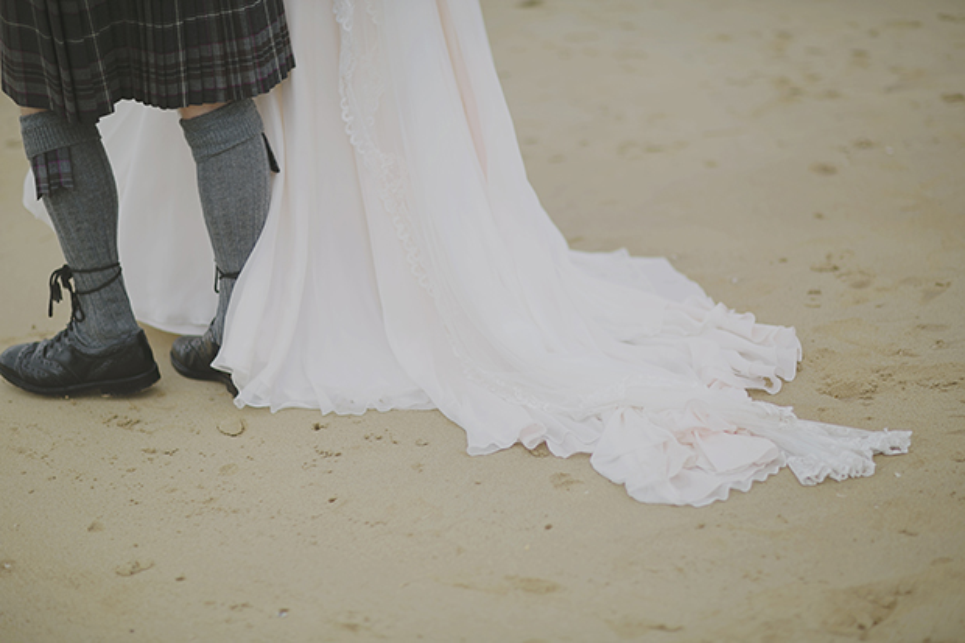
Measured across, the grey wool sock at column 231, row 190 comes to 0.1 m.
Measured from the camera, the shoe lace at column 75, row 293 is 2.0 m away.
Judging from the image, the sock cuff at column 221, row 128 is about 0.1 m long.
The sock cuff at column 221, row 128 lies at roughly 1.9 m from the camera.
